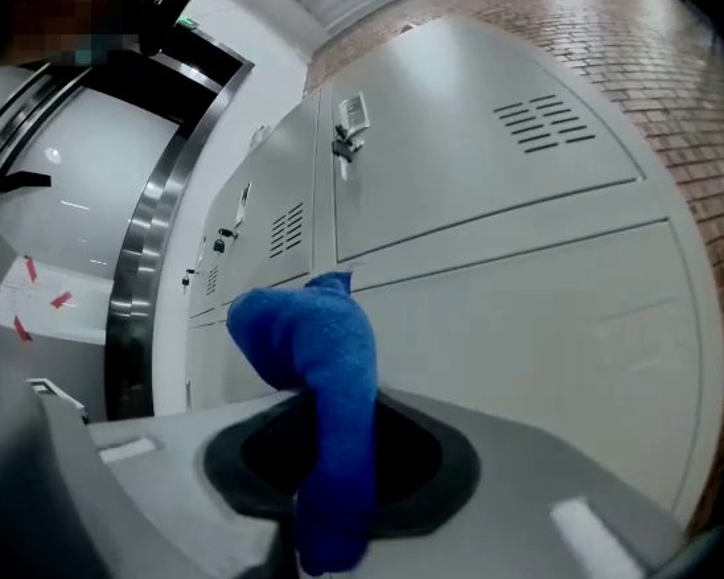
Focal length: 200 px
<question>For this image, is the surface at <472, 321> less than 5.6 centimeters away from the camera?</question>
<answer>nope</answer>
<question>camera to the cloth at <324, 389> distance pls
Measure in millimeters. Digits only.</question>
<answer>83</answer>
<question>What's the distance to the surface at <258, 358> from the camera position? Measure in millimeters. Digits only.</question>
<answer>100</answer>
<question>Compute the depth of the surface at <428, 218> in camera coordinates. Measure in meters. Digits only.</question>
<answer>0.143</answer>
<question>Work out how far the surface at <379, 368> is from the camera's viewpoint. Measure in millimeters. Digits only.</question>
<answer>141</answer>
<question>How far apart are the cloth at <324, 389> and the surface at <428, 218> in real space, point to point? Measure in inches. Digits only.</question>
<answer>5.2</answer>
